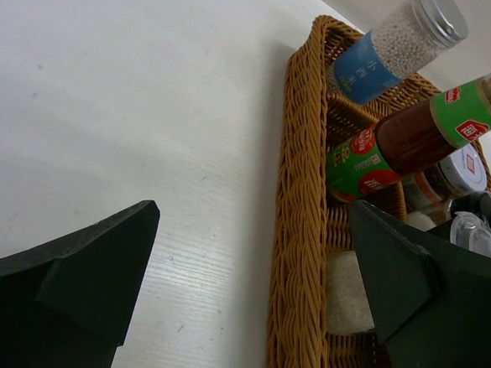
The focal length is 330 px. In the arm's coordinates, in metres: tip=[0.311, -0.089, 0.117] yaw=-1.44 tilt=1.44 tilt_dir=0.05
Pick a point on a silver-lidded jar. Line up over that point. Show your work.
Silver-lidded jar: at (425, 26)
Spot straight below the gripper: (171, 260)
Gap right in the image: about 0.134 m
Gap up in the image: about 0.177 m
Image right, in the arm's axes = (cos(yaw), sin(yaw)) = (cos(-1.44), sin(-1.44)) = (0.130, -0.991)
Image up, in the arm's axes = (-sin(yaw), cos(yaw)) = (0.991, 0.130)
Move = gap right * image right + gap up * image up = 0.134 * (0.130, -0.991) + 0.177 * (0.991, 0.130) = (0.193, -0.110) m
Target = tip + move = (0.311, -0.089) + (0.193, -0.110) = (0.504, -0.199) m
Distance to move = sqrt(0.193^2 + (-0.110)^2) = 0.222 m
Lined up before moving (within 0.02 m)? 0.222 >= 0.02, so no
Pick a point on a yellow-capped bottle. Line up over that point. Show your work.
Yellow-capped bottle: at (409, 141)
Spot straight below the gripper: (171, 260)
Gap right in the image: about 0.125 m
Gap up in the image: about 0.078 m
Image right, in the arm's axes = (cos(yaw), sin(yaw)) = (cos(-1.44), sin(-1.44)) = (0.130, -0.991)
Image up, in the arm's axes = (-sin(yaw), cos(yaw)) = (0.991, 0.130)
Move = gap right * image right + gap up * image up = 0.125 * (0.130, -0.991) + 0.078 * (0.991, 0.130) = (0.094, -0.114) m
Target = tip + move = (0.311, -0.089) + (0.094, -0.114) = (0.405, -0.203) m
Distance to move = sqrt(0.094^2 + (-0.114)^2) = 0.148 m
Lined up before moving (within 0.02 m)? 0.148 >= 0.02, so no
